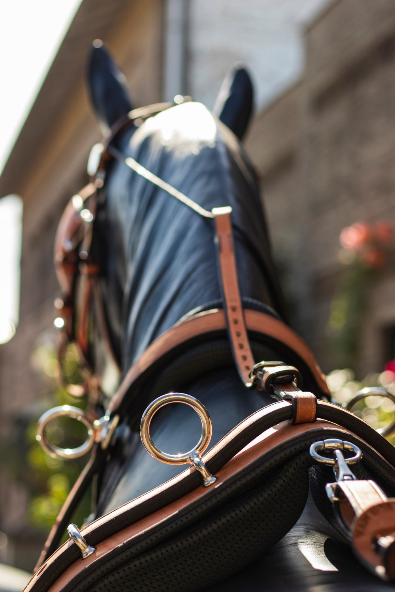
The z-distance from the camera to the chrome hardware at (192, 453) is thirty-five inches.
The leather billet strap at (232, 294) appears at a camera distance of forty-three inches.
Measured in 3D, the distance from the point at (195, 136) to the chrome hardware at (192, 453) is twenty-one inches.
Along the camera's viewing axis, the point at (185, 300) is forty-five inches out.
Between the point at (112, 308) and the point at (271, 478), the nearer to the camera turns out to be the point at (271, 478).
The photo places the point at (195, 136) at a depth of fifty-one inches.
